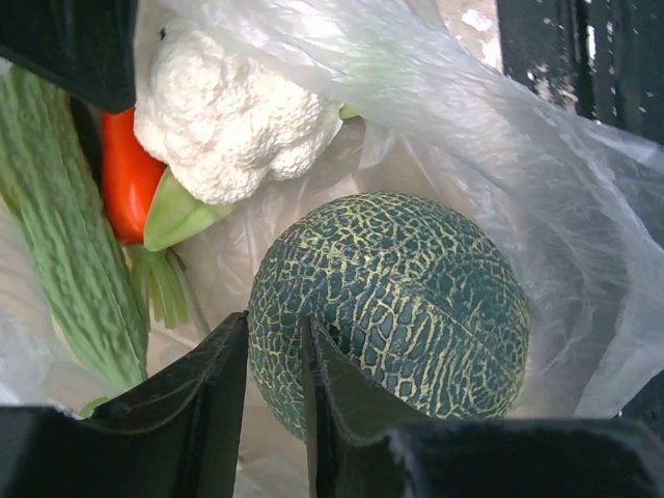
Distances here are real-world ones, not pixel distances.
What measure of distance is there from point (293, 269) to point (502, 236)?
5.64 inches

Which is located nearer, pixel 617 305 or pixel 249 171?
pixel 249 171

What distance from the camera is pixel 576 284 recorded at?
251 mm

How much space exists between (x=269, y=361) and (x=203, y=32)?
0.445 ft

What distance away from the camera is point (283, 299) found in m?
0.15

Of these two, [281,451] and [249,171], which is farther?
[281,451]

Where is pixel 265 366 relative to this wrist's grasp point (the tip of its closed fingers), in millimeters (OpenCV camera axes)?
(-5, 16, 7)

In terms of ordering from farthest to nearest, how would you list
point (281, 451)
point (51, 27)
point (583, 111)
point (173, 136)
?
1. point (281, 451)
2. point (583, 111)
3. point (173, 136)
4. point (51, 27)

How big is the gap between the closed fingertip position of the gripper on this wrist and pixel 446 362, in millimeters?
58

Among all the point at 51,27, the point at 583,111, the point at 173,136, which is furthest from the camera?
the point at 583,111

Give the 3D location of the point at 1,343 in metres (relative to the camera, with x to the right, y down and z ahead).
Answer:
(-0.236, 0.068, 0.298)

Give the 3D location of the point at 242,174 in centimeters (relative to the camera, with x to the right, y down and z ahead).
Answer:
(-4.1, -3.4, 20.0)

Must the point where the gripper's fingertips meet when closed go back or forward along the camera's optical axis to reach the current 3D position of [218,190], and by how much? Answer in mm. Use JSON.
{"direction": "forward", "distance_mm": 54}

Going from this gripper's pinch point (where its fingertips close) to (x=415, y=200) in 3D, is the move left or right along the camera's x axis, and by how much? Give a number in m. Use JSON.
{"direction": "right", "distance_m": 0.051}

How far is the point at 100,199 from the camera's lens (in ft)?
0.79

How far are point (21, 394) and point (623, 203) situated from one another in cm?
39.3

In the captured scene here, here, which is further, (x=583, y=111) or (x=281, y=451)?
(x=281, y=451)

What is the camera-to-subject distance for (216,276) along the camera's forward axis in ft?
0.90

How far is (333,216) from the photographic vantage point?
6.55 inches

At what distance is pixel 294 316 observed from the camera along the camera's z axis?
150 mm

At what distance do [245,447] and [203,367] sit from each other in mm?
223

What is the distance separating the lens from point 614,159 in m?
0.24

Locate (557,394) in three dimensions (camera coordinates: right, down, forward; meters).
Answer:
(0.127, 0.082, 0.259)

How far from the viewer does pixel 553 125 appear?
0.764 ft

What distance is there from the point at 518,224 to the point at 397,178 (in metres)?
0.07

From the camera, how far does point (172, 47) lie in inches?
7.13

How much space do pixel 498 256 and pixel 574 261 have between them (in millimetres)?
100
